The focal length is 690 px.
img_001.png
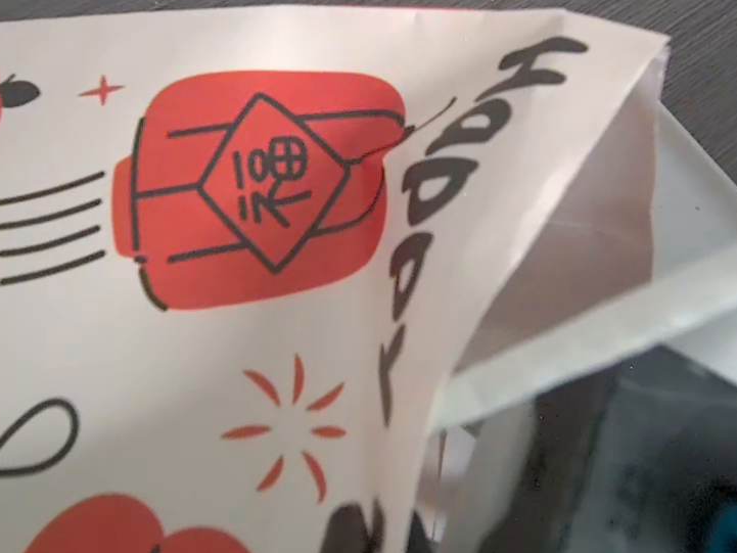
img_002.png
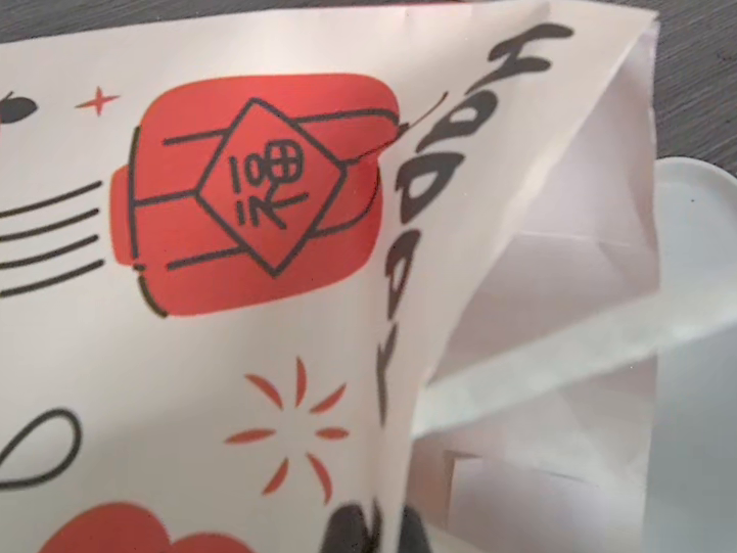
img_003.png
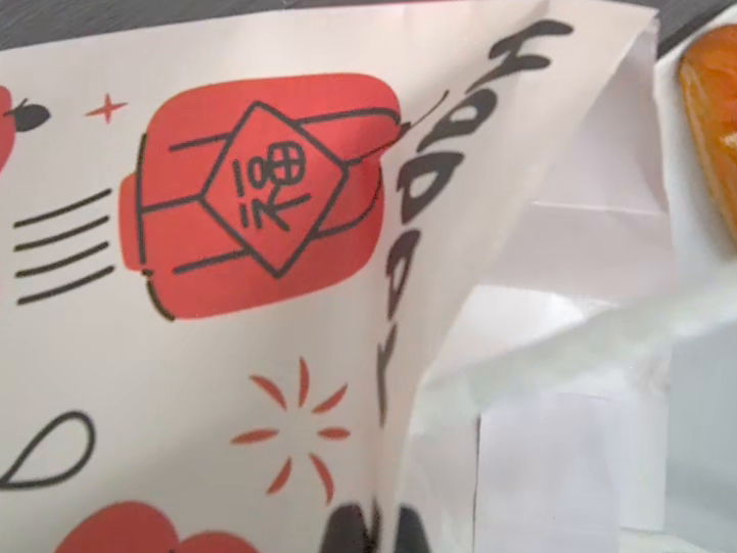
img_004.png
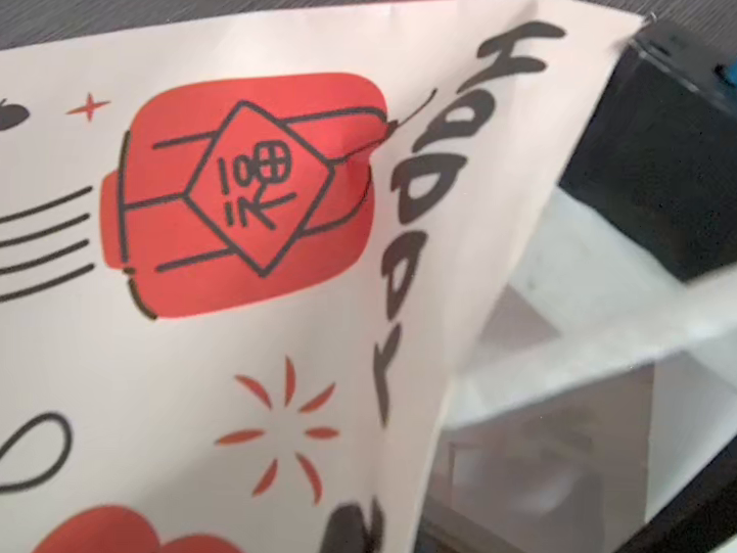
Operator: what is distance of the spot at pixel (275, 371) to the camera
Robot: 12.9 cm
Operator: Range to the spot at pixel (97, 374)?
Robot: 14.1 cm
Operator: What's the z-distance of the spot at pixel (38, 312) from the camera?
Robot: 15.1 cm
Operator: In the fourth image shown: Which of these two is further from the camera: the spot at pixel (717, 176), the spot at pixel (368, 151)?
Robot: the spot at pixel (368, 151)
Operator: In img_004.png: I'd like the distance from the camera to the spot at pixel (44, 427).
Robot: 14.1 cm
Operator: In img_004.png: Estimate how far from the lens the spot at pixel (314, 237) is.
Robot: 13.6 cm
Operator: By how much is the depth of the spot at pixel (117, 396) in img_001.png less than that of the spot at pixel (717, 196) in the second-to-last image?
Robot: 12.5 cm
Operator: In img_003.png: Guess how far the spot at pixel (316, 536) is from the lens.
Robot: 11.3 cm
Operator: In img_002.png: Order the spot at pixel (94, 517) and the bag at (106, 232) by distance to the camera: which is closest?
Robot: the spot at pixel (94, 517)
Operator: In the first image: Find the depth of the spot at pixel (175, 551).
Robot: 13.0 cm
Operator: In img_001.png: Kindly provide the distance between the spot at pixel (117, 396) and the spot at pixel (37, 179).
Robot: 6.1 cm
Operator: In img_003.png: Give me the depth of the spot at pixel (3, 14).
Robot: 35.1 cm
